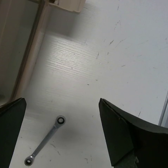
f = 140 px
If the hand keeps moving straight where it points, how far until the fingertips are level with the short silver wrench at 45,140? 0.019 m more.
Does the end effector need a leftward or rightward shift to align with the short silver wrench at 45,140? It's left for the short silver wrench at 45,140.
